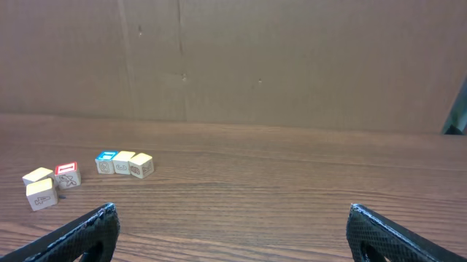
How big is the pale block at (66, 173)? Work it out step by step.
True size ≈ 4.0 cm
Edge pixels: (64, 163), (70, 187)
Size in the image = √((70 - 64)² + (187 - 163)²) = 25 px
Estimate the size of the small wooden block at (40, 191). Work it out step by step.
True size ≈ 3.9 cm
Edge pixels: (37, 182), (45, 206)
Size in the image = √((45 - 37)² + (206 - 182)²) = 25 px
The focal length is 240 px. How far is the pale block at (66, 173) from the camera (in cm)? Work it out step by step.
Distance = focal length × true size / size in the image = 240 × 4.0 / 25 = 38.4 cm
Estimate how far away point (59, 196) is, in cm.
37.2
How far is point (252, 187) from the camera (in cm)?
39.8
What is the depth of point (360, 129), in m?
0.615
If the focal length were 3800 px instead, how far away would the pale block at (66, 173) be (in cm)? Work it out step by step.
Distance = focal length × true size / size in the image = 3800 × 4.0 / 25 = 608.0 cm
